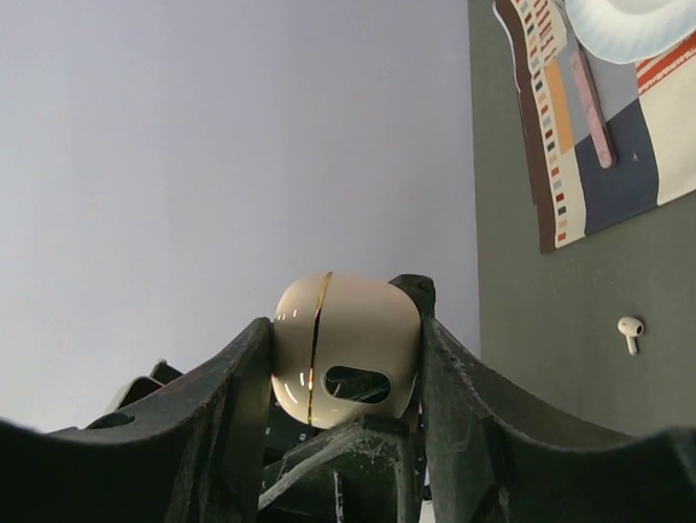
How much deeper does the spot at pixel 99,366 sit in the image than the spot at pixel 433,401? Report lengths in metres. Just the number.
0.573
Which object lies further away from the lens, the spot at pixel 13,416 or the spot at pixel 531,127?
spot at pixel 13,416
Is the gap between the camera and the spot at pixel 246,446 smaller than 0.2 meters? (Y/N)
Y
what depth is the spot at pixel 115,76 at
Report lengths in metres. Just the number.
0.681
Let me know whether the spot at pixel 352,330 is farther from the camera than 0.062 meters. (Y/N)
Y
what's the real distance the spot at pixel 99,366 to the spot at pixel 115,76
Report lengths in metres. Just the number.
0.417
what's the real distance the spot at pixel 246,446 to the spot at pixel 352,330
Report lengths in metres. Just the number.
0.045
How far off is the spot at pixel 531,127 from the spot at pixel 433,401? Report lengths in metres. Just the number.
0.489
